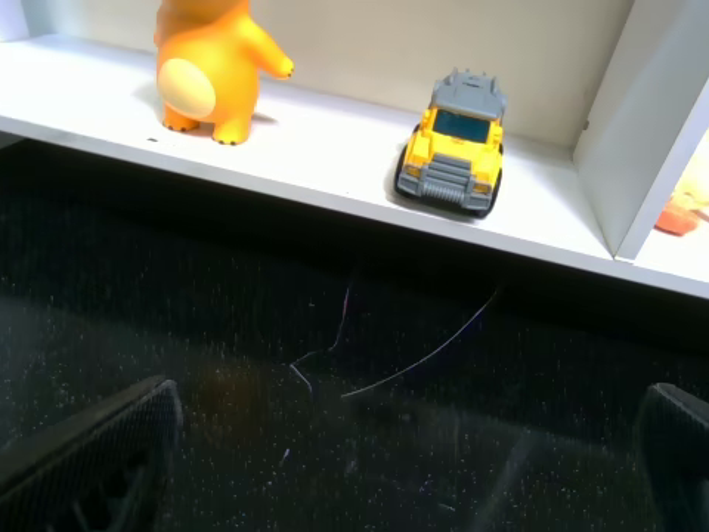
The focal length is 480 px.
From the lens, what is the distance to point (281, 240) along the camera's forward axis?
0.418 m

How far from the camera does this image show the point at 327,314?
0.350 meters

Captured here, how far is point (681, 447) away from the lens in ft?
0.267

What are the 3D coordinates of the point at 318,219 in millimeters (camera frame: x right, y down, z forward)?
(-33, -44, 452)

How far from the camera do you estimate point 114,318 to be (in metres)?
0.320

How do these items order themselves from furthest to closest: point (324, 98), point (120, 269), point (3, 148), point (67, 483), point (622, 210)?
point (3, 148) > point (324, 98) > point (120, 269) > point (622, 210) > point (67, 483)

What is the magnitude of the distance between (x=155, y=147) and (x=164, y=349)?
5.16 inches

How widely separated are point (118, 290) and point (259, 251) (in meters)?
0.108

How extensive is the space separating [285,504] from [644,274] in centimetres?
24.3

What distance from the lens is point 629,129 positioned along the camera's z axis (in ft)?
0.993

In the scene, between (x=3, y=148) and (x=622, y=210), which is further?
(x=3, y=148)

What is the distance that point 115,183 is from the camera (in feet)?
1.499

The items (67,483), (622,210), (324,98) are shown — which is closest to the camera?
(67,483)

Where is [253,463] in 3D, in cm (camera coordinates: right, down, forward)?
(-5.2, 10.1, 24.8)

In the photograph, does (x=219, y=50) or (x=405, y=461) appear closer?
(x=405, y=461)

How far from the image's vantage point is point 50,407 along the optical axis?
0.857ft

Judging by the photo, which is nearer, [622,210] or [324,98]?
[622,210]

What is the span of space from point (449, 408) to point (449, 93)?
0.628 ft

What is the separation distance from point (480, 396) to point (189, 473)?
175 millimetres

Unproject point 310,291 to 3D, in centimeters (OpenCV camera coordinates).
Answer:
(-3.3, 2.0, 36.7)

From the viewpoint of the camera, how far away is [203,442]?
0.255 meters

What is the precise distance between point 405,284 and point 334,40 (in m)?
0.231

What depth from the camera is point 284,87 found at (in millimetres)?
458
